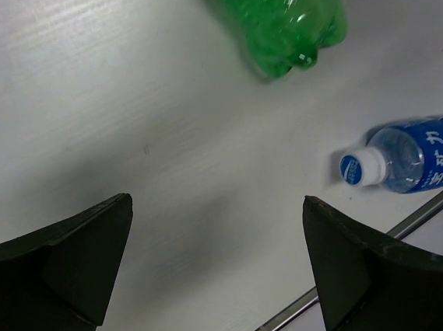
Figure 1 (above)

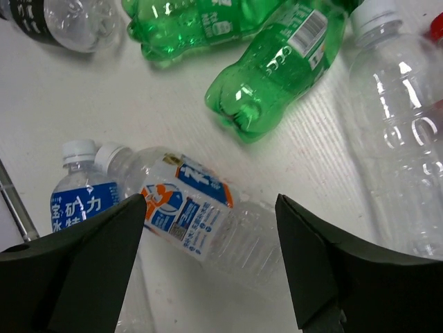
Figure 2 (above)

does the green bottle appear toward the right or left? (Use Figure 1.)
right
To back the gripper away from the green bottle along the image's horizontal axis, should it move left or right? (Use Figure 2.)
left
